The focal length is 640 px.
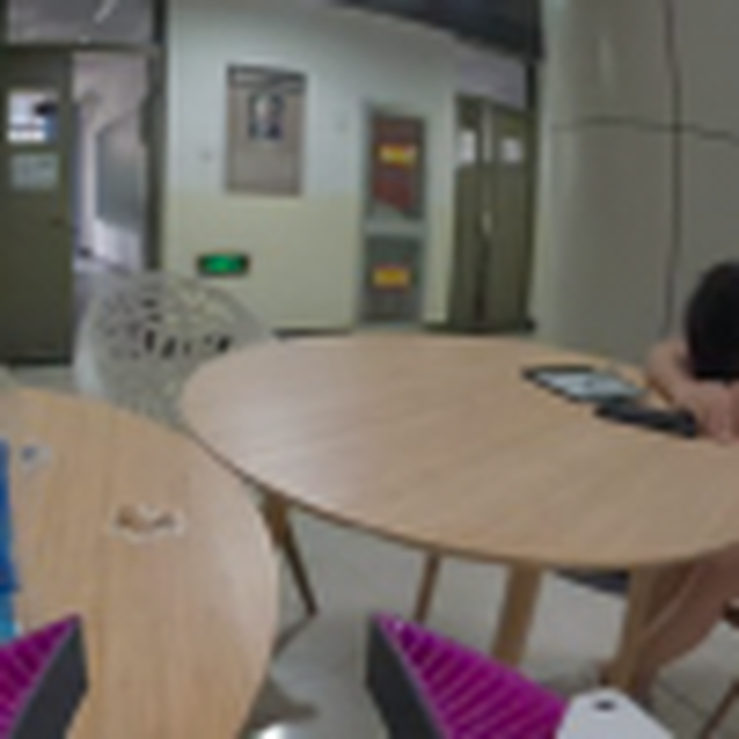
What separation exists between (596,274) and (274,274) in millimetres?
3124

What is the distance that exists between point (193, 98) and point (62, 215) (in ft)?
3.967

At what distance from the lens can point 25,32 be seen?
130.05 inches

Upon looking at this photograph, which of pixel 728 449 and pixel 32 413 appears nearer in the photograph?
pixel 32 413

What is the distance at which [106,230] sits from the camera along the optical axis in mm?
4003

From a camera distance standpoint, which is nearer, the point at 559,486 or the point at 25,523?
the point at 25,523

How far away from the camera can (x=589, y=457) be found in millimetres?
748

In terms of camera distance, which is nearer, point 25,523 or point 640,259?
point 25,523

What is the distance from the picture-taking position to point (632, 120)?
1741mm

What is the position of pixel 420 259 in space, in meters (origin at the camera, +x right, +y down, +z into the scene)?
(0.461, -0.934, 5.456)

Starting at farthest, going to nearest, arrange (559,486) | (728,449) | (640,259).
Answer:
(640,259) → (728,449) → (559,486)

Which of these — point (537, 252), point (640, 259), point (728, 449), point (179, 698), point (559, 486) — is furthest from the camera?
point (537, 252)

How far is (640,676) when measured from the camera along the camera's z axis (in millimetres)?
1263

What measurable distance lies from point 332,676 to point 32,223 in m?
3.477

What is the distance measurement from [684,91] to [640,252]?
518mm

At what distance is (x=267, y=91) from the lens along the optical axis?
4268mm

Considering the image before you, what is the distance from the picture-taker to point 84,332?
59.50 inches

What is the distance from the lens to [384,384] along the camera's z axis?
98.1cm

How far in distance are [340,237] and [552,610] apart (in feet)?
11.781

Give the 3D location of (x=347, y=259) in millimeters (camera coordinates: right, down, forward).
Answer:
(-155, -866, 5035)

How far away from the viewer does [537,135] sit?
19.502 feet

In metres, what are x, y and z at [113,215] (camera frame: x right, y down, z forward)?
(-1.692, -1.060, 4.000)

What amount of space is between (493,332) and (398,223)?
62.34 inches
